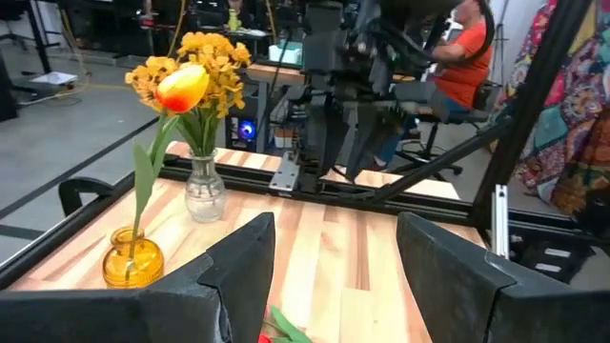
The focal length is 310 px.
length (the red tulip at column 181, row 90)	4.7 centimetres.
further back: the red tulip at column 181, row 90 or the red shirt at column 458, row 81	The red shirt.
viewer distance to the green leaf at column 164, row 139	30.0 centimetres.
